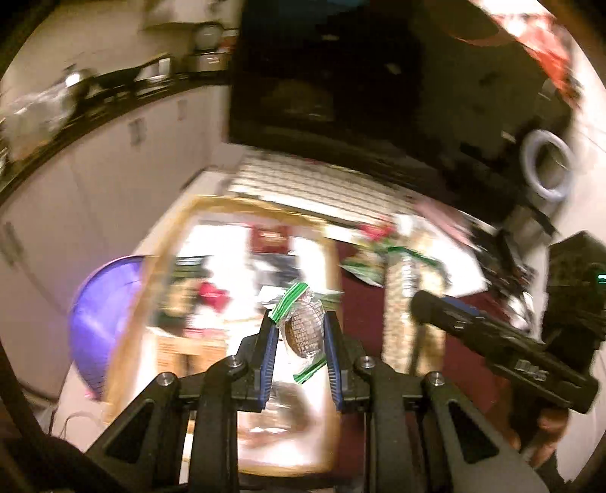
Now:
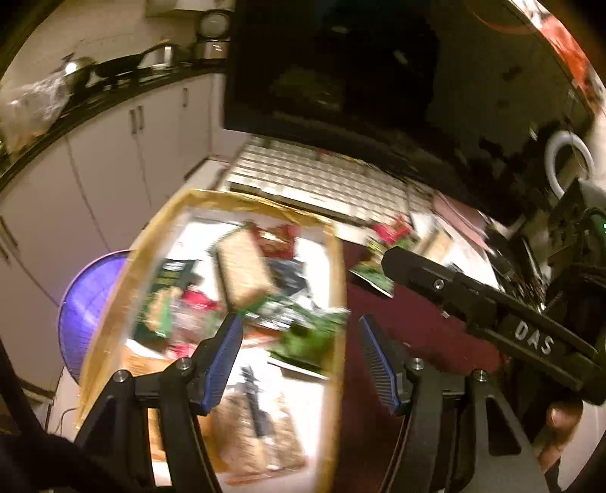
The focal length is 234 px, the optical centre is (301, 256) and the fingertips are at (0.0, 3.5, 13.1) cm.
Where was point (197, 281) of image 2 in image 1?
[206, 274]
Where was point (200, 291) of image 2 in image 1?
[210, 282]
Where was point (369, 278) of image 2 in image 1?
[354, 270]
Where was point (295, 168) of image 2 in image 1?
[288, 177]
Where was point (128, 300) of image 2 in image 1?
[149, 291]
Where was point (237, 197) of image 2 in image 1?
[240, 202]
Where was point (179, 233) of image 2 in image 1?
[188, 234]
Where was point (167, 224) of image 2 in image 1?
[179, 226]
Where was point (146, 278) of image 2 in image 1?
[163, 273]
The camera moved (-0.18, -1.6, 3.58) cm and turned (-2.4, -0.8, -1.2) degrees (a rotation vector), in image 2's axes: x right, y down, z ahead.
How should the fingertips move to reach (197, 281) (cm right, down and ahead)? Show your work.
Same point in image 1: (206, 274)
Lens distortion: small
With the camera's turn undone = (206, 274) rotated by (2.4, 0.8, 1.2) degrees = (210, 262)
Disparity in y = 262 - 281 = -19 px
Pixels from centre = 262 - 256 = 6 px
Depth = (focal length * move down - pixels from centre * move ahead) / disparity = (234 * (-1.6) - 6 * 3.58) / (-19) = (-374.4 - 21.48) / (-19) = -395.88 / (-19) = 20.8 cm
Right of the camera ≈ -9.9 cm
Down from the camera ≈ 2.4 cm
From the fingertips = (right, down, depth) - fingertips = (-9.9, 2.4, 20.8) - (0.0, 3.5, 13.1) = (-9.9, -1.1, 7.7) cm
Would closing now pinch that exact spot? no
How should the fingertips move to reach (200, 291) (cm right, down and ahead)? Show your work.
Same point in image 1: (210, 282)
Lens distortion: small
With the camera's turn undone = (210, 282) rotated by (2.4, 0.8, 1.2) degrees = (214, 270)
Disparity in y = 270 - 291 = -21 px
Pixels from centre = 270 - 256 = 14 px
Depth = (focal length * move down - pixels from centre * move ahead) / disparity = (234 * (-1.6) - 14 * 3.58) / (-21) = (-374.4 - 50.12) / (-21) = -424.52 / (-21) = 20.2 cm
Right of the camera ≈ -9.4 cm
Down from the camera ≈ 3.3 cm
From the fingertips = (right, down, depth) - fingertips = (-9.4, 3.3, 20.2) - (0.0, 3.5, 13.1) = (-9.4, -0.2, 7.1) cm
Would closing now pinch that exact spot? no
